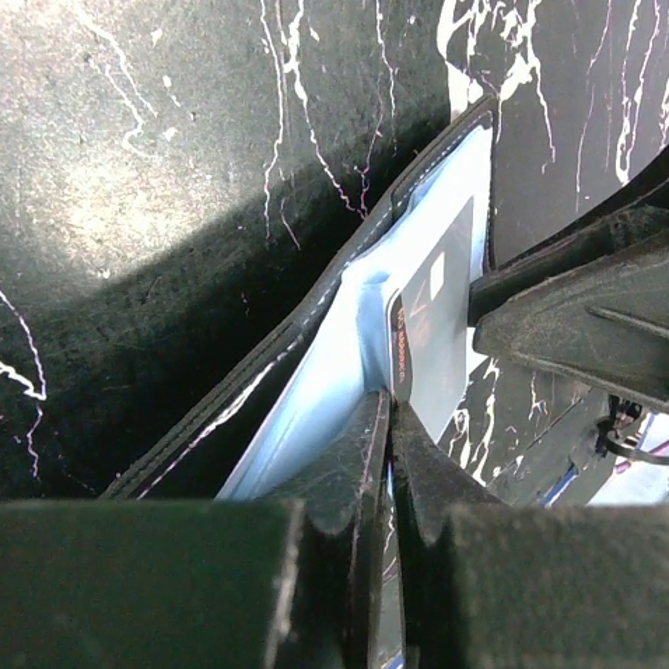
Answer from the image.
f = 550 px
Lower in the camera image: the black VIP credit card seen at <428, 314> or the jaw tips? the jaw tips
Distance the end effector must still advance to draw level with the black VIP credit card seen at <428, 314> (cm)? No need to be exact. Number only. 2
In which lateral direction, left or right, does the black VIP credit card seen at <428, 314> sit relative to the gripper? right
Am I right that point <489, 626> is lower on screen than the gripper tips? yes
